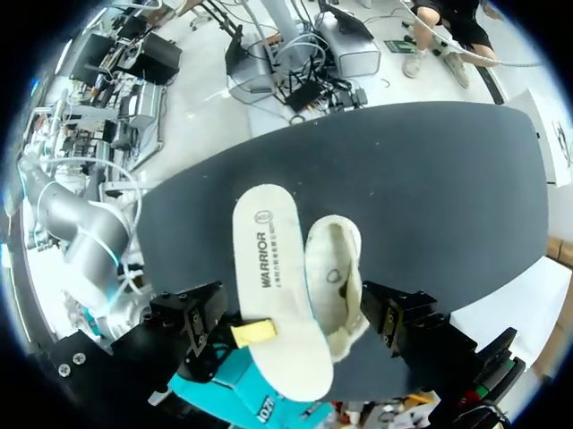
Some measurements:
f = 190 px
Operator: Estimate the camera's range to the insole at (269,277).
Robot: About 166 millimeters
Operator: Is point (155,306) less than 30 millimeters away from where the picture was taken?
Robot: Nope
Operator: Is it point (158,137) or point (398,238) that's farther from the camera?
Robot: Point (158,137)
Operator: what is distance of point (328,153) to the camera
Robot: About 270 millimeters
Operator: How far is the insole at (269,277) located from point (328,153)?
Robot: About 199 millimeters
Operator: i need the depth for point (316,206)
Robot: About 286 millimeters
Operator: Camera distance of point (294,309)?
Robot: About 158 millimeters
